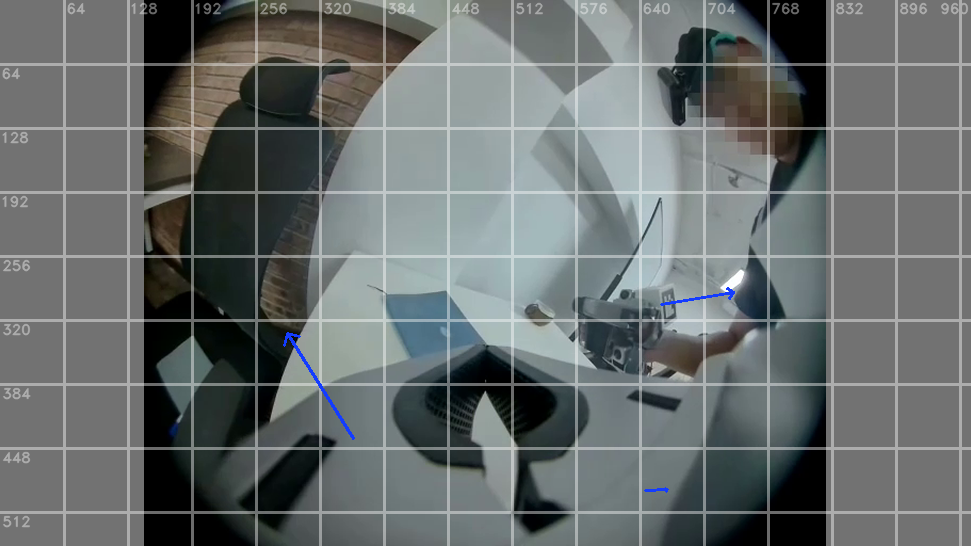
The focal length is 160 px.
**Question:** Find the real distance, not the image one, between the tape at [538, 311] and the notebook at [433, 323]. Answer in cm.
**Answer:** The 3D distance between the tape at [538, 311] and the notebook at [433, 323] comes to 39.3cm.

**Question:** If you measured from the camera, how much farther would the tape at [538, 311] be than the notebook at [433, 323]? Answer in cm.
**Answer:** Behind the notebook at [433, 323], at a greater camera distance, sits the tape at [538, 311], by 26.1cm.

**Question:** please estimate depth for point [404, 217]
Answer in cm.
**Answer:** The camera sees point [404, 217] at a depth of 35.0cm.

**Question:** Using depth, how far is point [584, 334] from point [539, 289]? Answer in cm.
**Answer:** Between point [584, 334] and point [539, 289], the distance is 75.6cm.

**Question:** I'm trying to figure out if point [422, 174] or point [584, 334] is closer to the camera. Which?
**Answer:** Between point [422, 174] and point [584, 334], the one that comes first in depth is point [584, 334].

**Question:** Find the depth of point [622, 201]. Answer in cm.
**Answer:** The scene depth at point [622, 201] is 67.8cm.

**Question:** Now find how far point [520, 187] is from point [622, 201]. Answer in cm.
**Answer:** Measured point to point, point [622, 201] and point [520, 187] are 61.0cm apart.

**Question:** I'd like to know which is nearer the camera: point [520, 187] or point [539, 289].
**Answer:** In the depth comparison of point [520, 187] and point [539, 289], the closer one is point [520, 187].

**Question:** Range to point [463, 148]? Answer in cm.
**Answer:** Point [463, 148] lies at roughly 32.6cm from the camera.

